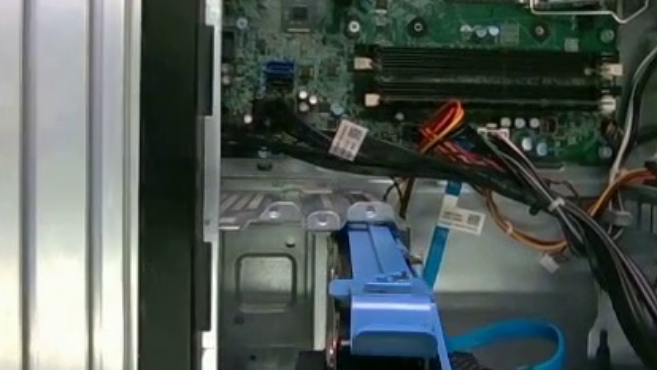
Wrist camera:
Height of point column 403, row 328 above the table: 27 cm
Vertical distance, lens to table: 39 cm
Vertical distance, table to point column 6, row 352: 0 cm
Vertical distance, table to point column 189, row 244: 17 cm
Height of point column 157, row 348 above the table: 17 cm
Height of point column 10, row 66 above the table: 0 cm
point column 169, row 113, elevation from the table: 17 cm
